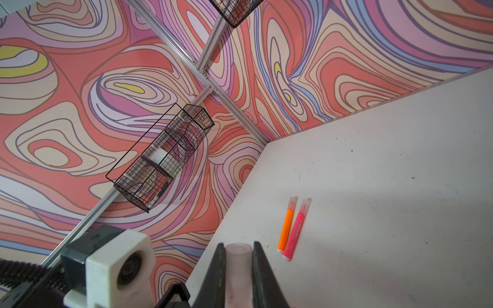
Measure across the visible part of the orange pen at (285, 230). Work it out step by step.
Real span ≈ 13.4 cm
Edge pixels: (280, 252), (294, 196)
Apparent span = √((294 - 280)² + (252 - 196)²) = 58 px
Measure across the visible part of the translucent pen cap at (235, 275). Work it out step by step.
Real span ≈ 1.0 cm
Edge pixels: (225, 275), (251, 275)
Apparent span = 251 - 225 = 26 px
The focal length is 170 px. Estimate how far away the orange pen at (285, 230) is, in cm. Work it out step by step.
Depth = focal length × real span / apparent span = 170 × 13.4 / 58 = 39.3 cm
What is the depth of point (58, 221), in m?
0.52
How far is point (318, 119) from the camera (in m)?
0.64
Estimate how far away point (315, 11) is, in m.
0.42
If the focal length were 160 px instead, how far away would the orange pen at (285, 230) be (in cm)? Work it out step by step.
Depth = focal length × real span / apparent span = 160 × 13.4 / 58 = 37.0 cm
